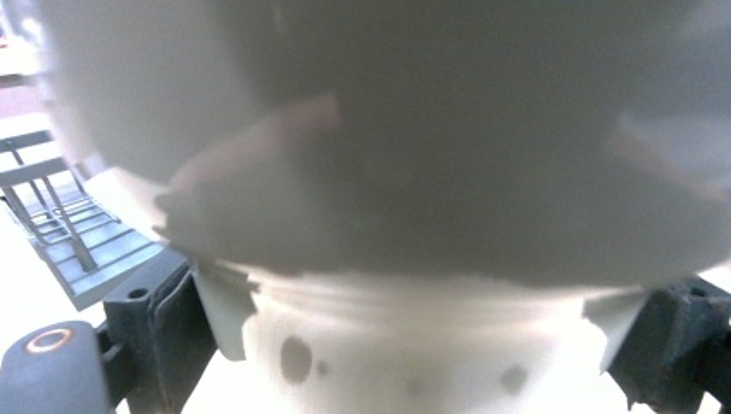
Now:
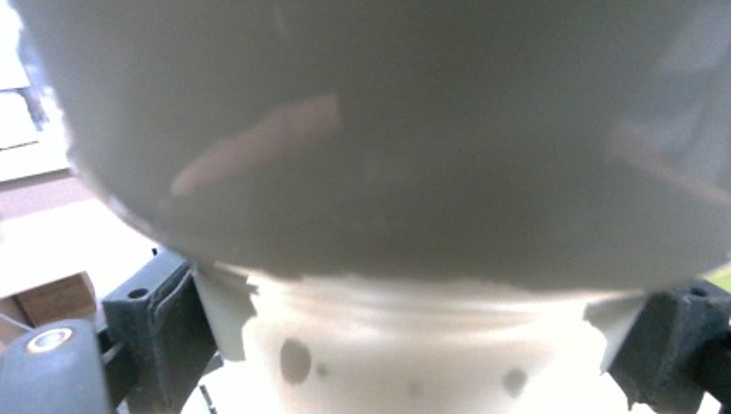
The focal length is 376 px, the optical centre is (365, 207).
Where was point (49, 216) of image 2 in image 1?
out of view
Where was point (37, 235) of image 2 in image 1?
out of view
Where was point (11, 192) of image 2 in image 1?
out of view
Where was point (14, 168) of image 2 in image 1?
out of view
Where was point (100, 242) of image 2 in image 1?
out of view
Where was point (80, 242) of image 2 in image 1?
out of view
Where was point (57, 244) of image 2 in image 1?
out of view
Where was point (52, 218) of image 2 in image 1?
out of view
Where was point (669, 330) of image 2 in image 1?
on the gripper
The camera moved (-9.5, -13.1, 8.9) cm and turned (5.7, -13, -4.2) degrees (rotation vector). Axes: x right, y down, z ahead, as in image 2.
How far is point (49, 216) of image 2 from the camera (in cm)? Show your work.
Same point in image 1: out of view, so can't triangulate
Depth by eye: about 114.4 cm
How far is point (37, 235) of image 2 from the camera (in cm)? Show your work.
Same point in image 1: out of view, so can't triangulate
Depth by eye: about 114.2 cm
